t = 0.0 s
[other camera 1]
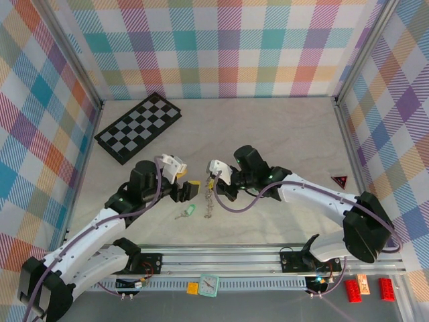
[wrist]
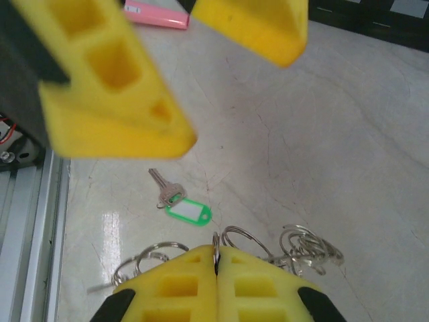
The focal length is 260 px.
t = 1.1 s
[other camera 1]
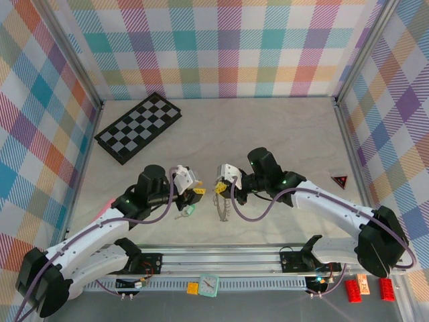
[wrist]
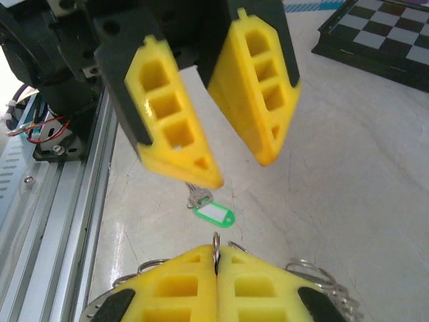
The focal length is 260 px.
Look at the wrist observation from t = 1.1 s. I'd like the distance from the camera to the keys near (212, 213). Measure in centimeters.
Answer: 29.4 cm.
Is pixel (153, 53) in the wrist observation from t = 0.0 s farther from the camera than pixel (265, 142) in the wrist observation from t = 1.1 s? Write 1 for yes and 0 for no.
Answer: 1
